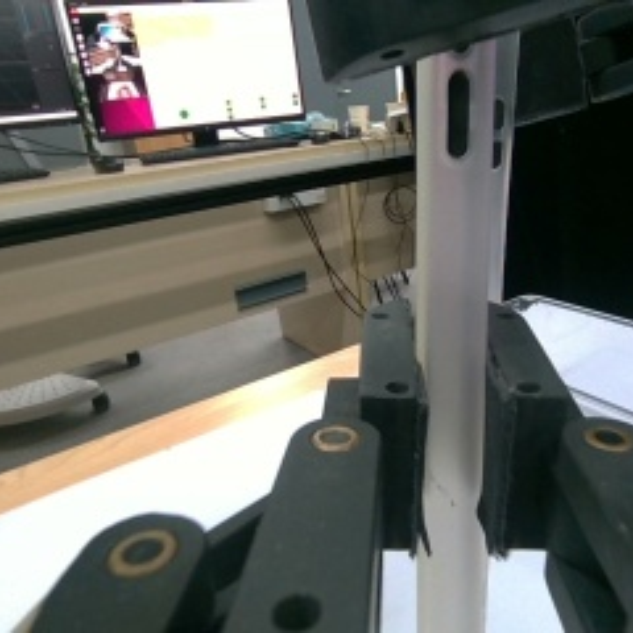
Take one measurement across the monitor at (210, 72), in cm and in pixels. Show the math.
Physical size ~ 60.7 cm
Edge pixels: (83, 72), (299, 72)
Apparent size = 299 - 83 = 216 px
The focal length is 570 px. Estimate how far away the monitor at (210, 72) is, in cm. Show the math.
Depth = focal length * physical size / apparent size = 570 * 60.7 / 216 = 160.2 cm
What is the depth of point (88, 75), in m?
1.548
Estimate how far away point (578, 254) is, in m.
1.365
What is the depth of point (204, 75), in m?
1.670
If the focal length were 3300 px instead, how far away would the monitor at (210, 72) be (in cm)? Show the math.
Depth = focal length * physical size / apparent size = 3300 * 60.7 / 216 = 927.4 cm
